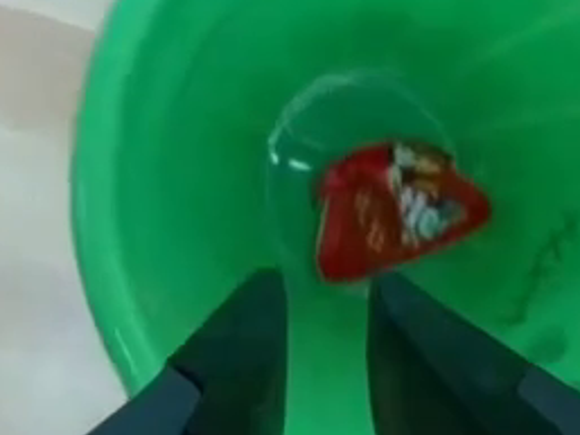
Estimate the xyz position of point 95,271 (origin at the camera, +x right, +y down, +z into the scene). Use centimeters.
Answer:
(-3.9, 1.1, 14.7)

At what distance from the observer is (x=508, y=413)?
0.067m

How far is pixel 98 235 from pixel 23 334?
5.93 inches

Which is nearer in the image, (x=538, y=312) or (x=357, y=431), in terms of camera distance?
(x=357, y=431)

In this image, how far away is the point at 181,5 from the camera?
156 mm

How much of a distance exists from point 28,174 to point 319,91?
0.114 meters

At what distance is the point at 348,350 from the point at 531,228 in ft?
0.253

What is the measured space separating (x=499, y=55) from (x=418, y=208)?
0.059 meters

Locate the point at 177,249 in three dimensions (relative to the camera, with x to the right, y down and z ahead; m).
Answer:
(-0.029, 0.008, 0.187)

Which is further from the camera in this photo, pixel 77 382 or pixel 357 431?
pixel 77 382

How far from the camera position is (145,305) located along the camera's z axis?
15.3cm

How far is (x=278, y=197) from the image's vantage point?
273 mm

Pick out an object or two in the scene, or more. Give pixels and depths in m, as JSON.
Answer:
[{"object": "green basket", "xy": [229, 55], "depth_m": 0.210}, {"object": "red candy", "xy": [396, 208], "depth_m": 0.258}]

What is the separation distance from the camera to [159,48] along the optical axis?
15.6cm

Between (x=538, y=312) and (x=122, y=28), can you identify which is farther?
(x=538, y=312)

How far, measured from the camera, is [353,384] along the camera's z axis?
0.232 meters

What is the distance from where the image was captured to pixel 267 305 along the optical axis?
0.301 feet

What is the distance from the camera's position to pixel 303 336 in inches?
10.02
